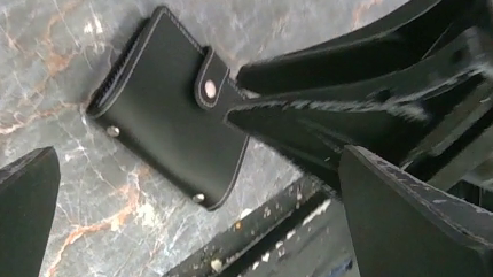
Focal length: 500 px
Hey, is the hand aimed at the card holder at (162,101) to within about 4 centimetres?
No
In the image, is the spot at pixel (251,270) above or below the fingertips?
Below
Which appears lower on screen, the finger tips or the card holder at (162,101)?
The finger tips
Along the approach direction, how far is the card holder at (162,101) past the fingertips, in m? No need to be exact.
0.09 metres
